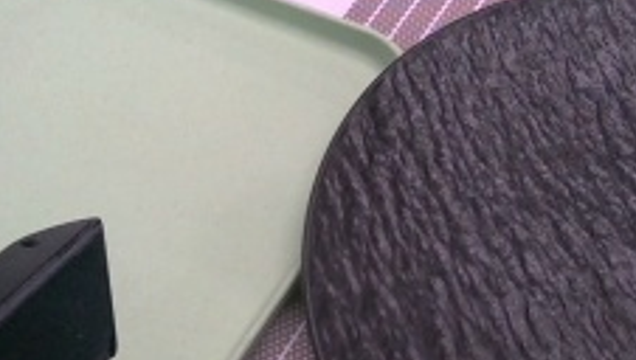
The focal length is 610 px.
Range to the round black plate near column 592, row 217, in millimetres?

189

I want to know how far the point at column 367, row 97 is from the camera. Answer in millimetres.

216

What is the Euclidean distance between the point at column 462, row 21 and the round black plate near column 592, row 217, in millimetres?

87

